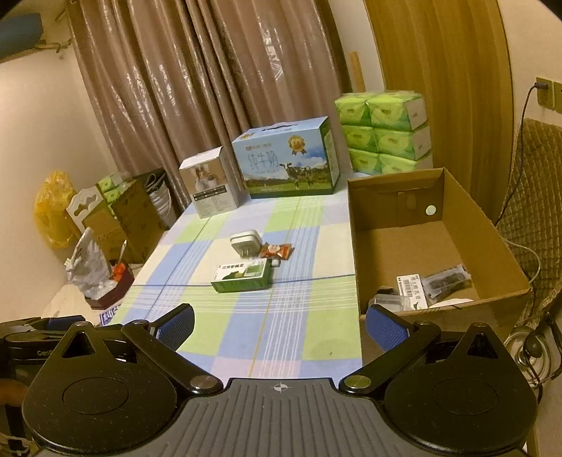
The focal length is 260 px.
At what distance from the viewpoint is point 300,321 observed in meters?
0.425

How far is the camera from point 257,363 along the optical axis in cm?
37.6

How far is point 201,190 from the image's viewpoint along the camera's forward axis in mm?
769

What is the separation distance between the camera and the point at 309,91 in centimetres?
137.2

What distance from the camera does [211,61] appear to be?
4.108 ft

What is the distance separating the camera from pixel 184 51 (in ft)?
4.055

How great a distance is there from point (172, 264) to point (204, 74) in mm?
1267

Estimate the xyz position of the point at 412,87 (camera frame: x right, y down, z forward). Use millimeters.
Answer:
(388, -460, 603)

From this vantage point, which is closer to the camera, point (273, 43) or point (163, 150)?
point (273, 43)

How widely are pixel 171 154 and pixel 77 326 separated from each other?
182.7 cm

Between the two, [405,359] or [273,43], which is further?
[273,43]

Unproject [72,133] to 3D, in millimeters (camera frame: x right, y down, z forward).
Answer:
(-1607, -859, 1437)

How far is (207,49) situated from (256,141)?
1055mm

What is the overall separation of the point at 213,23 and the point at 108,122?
110.3 centimetres

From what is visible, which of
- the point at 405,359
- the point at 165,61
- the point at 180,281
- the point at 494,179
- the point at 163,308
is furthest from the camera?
the point at 165,61

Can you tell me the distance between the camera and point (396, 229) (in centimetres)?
53.2

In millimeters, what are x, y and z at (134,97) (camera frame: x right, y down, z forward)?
(-1004, -1009, 1419)

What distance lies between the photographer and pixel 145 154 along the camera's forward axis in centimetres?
171.8

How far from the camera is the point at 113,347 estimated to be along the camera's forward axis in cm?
7.1

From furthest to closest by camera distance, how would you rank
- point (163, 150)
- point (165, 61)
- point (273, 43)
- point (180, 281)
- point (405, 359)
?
point (163, 150) → point (165, 61) → point (273, 43) → point (180, 281) → point (405, 359)

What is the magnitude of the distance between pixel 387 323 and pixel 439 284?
0.334m

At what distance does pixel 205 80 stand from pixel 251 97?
1.022 feet

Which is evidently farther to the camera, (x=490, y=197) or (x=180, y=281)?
(x=490, y=197)
